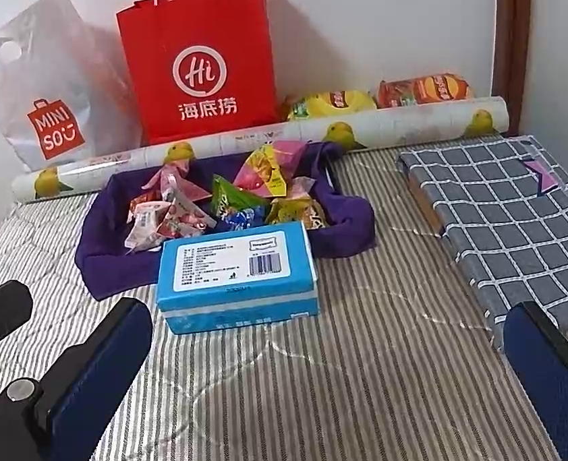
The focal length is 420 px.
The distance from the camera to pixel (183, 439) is 0.325 metres.
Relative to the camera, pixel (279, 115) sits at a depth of 0.684 metres.
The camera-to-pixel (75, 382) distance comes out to 0.080 metres.
